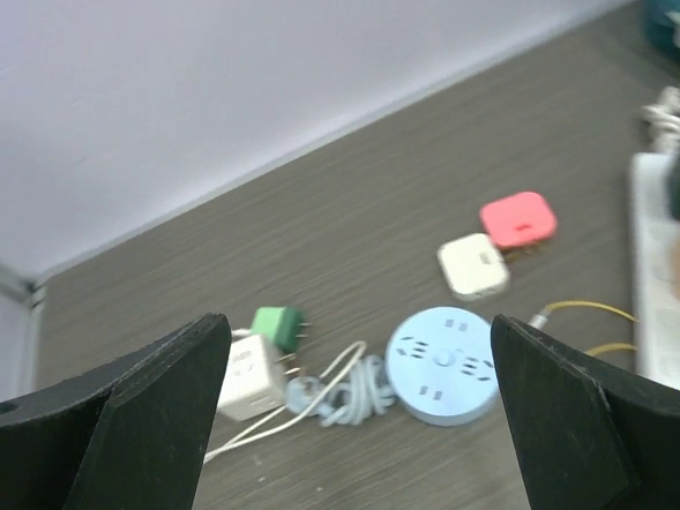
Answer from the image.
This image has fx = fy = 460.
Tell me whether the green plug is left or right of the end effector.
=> Left.
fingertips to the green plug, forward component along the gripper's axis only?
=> 0.161 metres.
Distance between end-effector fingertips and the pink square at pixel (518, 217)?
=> 0.356 metres.
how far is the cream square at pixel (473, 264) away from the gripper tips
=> 0.315 metres.
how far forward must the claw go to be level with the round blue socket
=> 0.100 metres.
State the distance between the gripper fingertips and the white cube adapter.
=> 0.274 metres.
